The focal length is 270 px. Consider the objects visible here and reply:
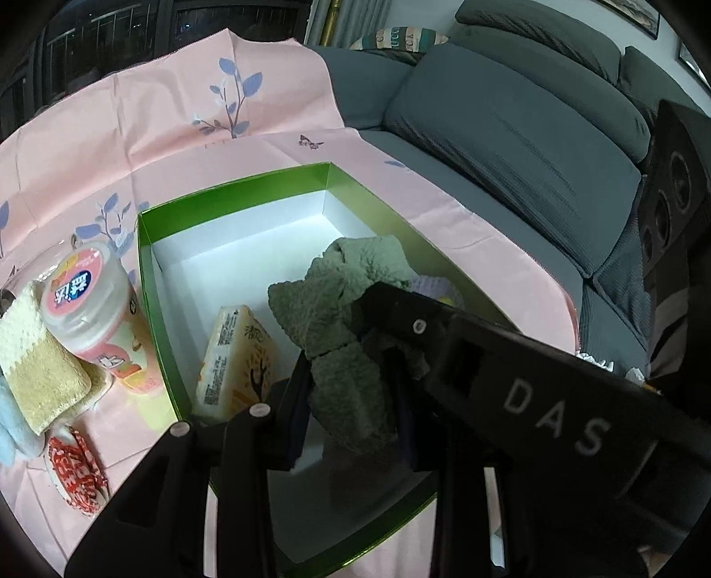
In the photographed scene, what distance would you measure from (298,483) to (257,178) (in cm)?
24.4

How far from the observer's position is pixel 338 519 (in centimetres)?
12.5

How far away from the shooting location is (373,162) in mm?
467

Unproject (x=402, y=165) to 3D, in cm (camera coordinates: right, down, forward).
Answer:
(9.1, -24.9, 49.5)

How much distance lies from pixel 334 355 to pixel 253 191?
198 mm

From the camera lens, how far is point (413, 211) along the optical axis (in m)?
0.379

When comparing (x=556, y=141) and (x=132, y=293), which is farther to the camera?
(x=556, y=141)

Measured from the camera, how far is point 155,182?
300 mm

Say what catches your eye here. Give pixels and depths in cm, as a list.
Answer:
- green cloth [342,311]: 10.6 cm
- box [231,191]: 21.5 cm

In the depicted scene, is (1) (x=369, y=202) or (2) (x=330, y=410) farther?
(1) (x=369, y=202)

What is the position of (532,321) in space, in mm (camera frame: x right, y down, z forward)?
(223, 38, 294)

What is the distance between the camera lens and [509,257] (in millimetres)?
370

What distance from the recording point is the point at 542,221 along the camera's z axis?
46.6 centimetres

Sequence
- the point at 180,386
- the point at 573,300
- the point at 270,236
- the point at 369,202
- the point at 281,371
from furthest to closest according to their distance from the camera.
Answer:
the point at 573,300 > the point at 270,236 > the point at 369,202 > the point at 281,371 > the point at 180,386

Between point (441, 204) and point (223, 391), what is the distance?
0.416 metres

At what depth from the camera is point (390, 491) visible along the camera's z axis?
0.142m

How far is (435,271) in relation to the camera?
20.5cm

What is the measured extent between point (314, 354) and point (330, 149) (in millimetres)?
462
